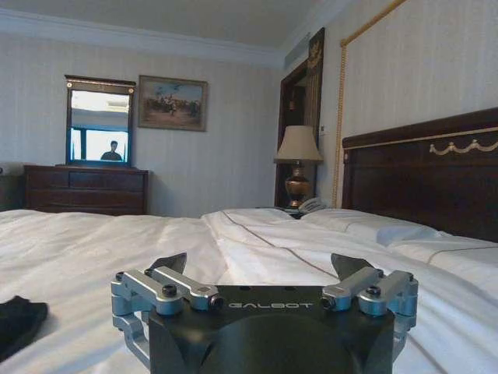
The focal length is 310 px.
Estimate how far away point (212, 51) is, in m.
3.688
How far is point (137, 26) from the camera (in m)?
3.381
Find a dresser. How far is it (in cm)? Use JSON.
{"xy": [114, 191], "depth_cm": 308.2}
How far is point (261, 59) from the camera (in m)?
3.831
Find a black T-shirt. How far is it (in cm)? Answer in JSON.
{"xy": [111, 156], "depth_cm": 349.0}
